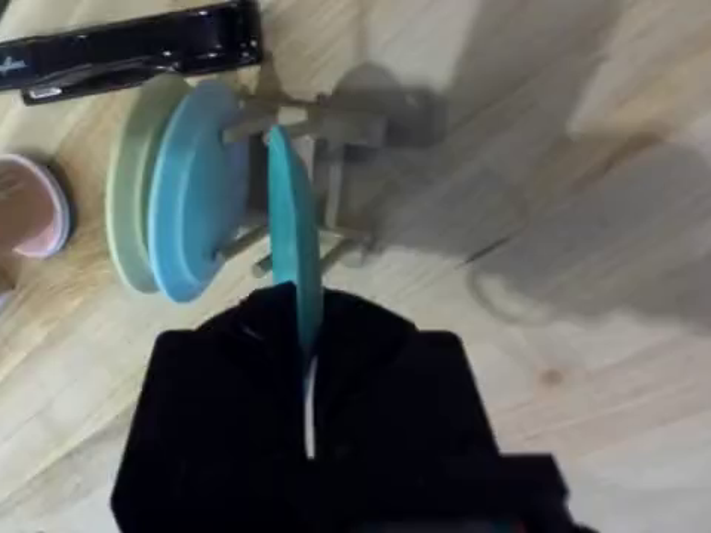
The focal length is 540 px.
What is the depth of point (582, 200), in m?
0.275
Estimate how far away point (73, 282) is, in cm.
43.2
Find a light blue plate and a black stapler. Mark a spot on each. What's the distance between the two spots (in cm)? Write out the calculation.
Light blue plate: at (199, 179), depth ≈ 24.3 cm
Black stapler: at (94, 59), depth ≈ 30.2 cm
Offset in the image plane ≈ 10.3 cm
Depth offset = 30.2 − 24.3 = 5.9 cm
Distance = √(offset in the image plane² + depth offset²) = √(10.3² + 5.9²) = 11.9 cm
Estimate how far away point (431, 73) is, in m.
0.282
